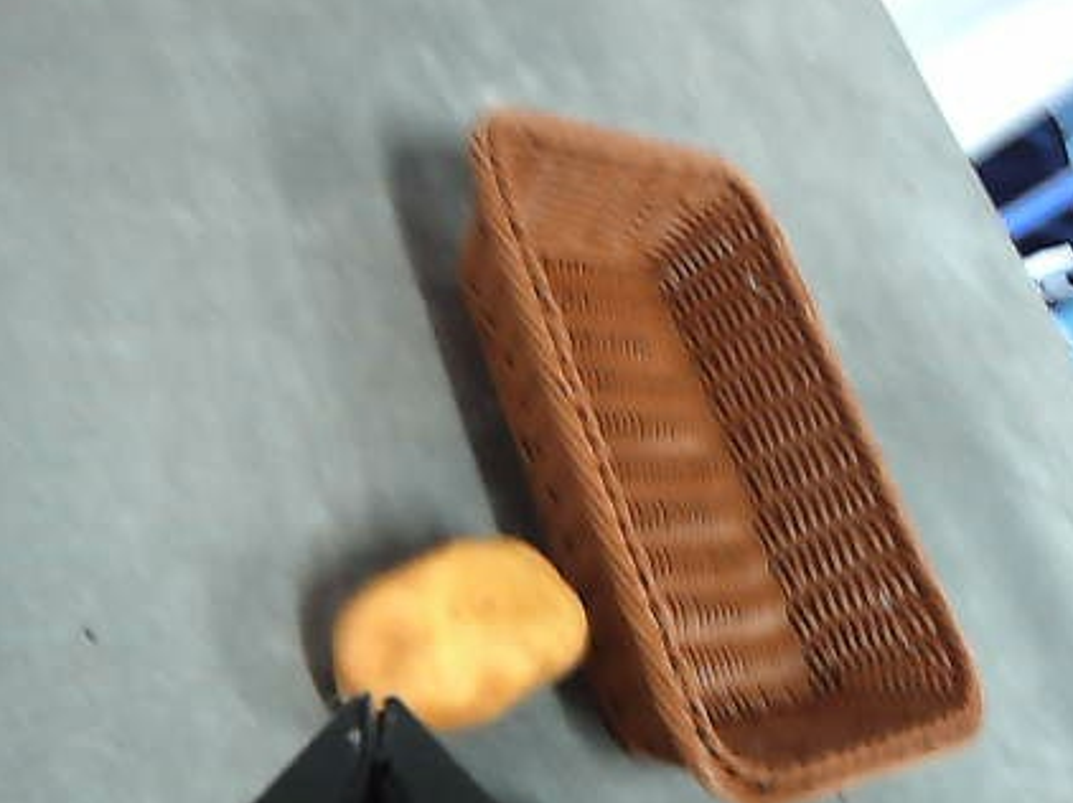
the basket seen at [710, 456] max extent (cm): 28.4
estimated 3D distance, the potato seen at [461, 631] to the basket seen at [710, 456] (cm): 24.0
